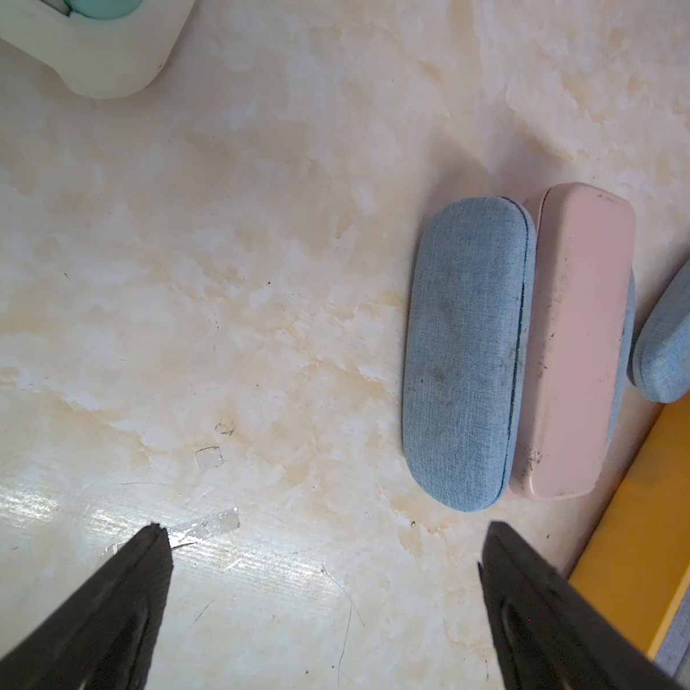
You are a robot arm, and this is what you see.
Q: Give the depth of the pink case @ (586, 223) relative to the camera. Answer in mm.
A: It's 198 mm away.
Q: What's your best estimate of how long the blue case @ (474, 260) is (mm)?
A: Roughly 151 mm.
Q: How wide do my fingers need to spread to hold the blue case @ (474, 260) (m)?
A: Something like 0.060 m.
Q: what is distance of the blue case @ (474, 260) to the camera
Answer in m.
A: I'd estimate 0.191 m.
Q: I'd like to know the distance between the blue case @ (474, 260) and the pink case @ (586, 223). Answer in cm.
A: Somewhere around 6.4 cm.
